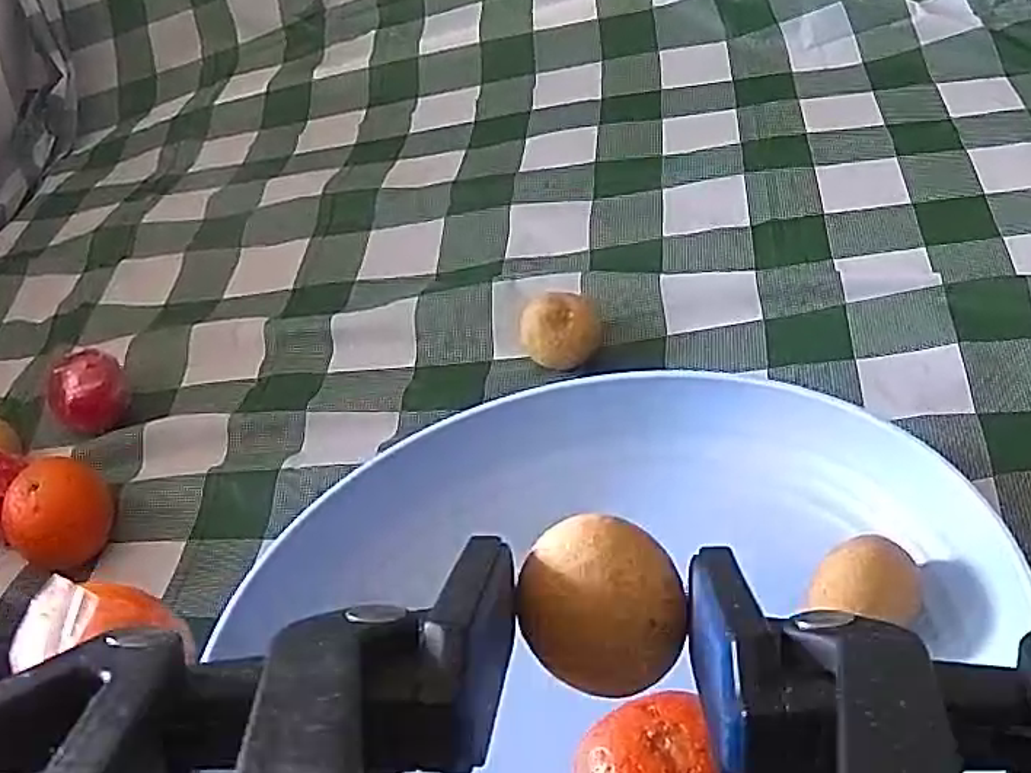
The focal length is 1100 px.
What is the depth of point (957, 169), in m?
0.407
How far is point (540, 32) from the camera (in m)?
0.544
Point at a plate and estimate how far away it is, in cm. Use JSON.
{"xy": [772, 470], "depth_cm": 29.0}
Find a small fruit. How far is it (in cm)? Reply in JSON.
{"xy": [85, 385], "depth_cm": 37.0}
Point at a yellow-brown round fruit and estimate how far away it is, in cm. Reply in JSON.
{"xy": [602, 601], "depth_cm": 13.0}
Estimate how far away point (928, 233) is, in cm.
38.0
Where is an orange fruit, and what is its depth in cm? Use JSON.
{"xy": [60, 504], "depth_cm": 31.6}
